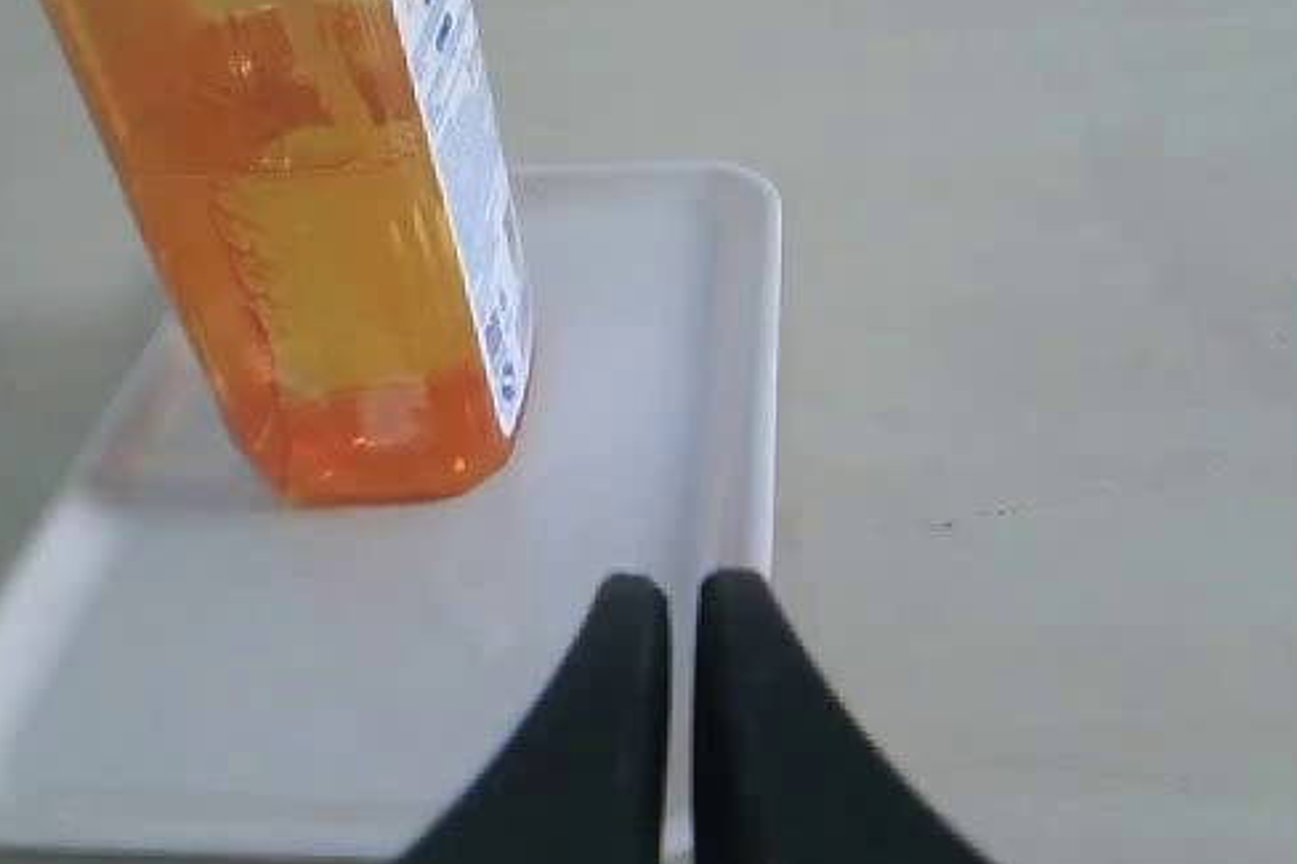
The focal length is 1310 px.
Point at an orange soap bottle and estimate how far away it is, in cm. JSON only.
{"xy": [285, 131], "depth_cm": 28.9}
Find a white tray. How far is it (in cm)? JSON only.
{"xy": [248, 663], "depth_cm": 32.5}
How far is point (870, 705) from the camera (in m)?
0.302
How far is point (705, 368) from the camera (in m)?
0.397
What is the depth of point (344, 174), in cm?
29.6
